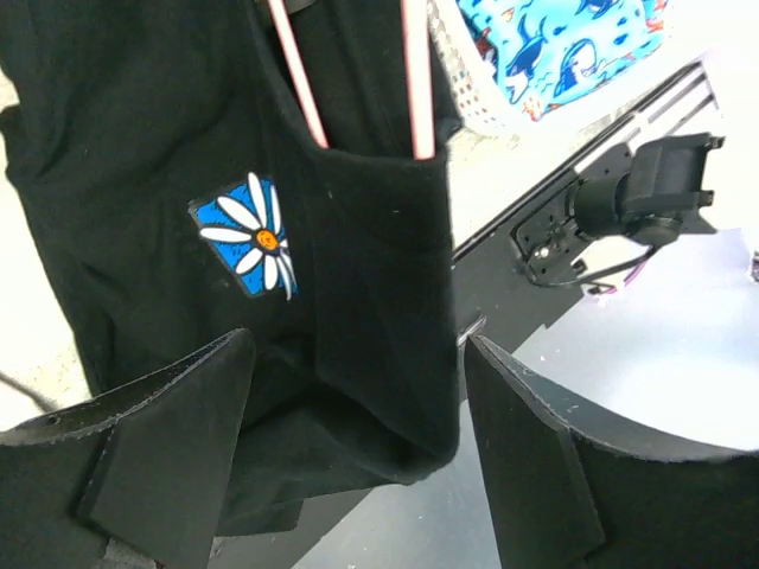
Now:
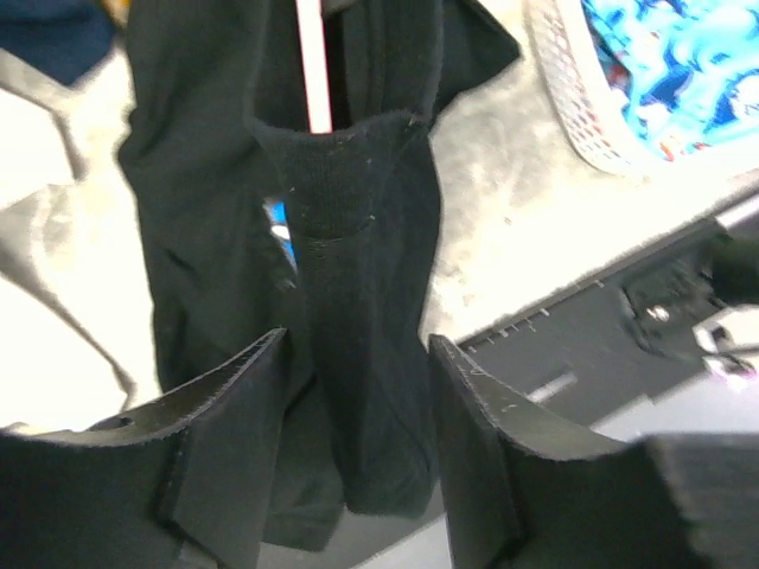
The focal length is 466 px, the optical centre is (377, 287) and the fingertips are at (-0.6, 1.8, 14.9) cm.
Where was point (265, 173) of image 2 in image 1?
[186, 178]
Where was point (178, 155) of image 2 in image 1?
[86, 168]
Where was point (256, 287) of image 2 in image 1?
[190, 291]
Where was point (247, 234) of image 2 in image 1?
[173, 239]
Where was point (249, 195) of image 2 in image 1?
[171, 200]
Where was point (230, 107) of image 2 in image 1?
[139, 114]
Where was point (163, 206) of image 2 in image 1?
[74, 222]
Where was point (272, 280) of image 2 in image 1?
[206, 282]
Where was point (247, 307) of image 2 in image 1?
[183, 312]
